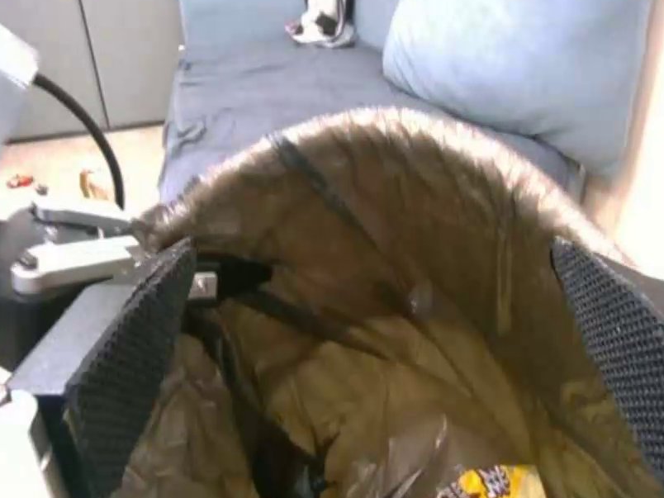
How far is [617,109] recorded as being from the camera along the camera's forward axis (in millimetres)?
639

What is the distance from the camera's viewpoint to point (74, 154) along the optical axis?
5.136ft

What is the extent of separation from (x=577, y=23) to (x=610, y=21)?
4.4cm

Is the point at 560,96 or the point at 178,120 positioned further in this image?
the point at 178,120

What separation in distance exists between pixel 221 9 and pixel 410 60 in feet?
3.191

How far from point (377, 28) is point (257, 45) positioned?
0.444 m

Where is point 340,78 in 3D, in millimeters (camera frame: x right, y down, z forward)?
(24, -344, 1086)

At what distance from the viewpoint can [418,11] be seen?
3.042 ft

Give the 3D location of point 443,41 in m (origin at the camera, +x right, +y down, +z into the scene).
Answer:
(0.237, -0.328, 0.846)

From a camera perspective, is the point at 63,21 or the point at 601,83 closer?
the point at 601,83

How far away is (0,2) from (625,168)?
1.978m

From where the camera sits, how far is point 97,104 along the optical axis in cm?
168.5

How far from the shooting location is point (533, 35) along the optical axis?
2.223ft

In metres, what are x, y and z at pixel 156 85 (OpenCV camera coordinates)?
(-0.743, -0.520, 1.720)

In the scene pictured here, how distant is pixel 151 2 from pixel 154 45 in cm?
12.2

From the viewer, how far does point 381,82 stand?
105.6 centimetres

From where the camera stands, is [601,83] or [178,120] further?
[178,120]

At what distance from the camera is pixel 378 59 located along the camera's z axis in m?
1.249

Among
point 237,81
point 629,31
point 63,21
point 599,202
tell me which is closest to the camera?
point 629,31

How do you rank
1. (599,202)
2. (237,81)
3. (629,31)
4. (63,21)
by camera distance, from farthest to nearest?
(63,21), (237,81), (599,202), (629,31)

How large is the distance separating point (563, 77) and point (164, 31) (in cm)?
153.0

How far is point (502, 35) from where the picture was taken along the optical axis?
0.724 metres

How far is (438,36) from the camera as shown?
0.862 meters
